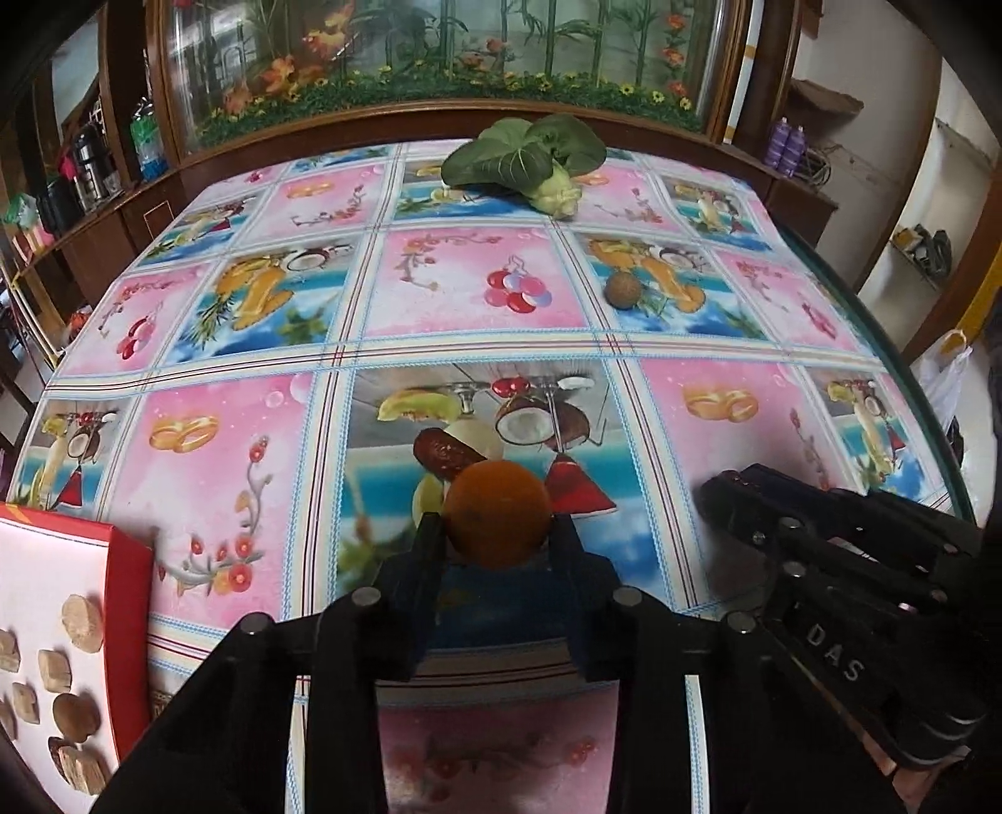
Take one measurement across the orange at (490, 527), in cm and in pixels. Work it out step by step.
True size ≈ 3.3 cm
Edge pixels: (475, 563), (518, 464)
Apparent size = √((518 − 475)² + (563 − 464)²) = 108 px
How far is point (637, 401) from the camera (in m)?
0.174
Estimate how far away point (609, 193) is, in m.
0.326
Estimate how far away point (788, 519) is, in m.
0.098
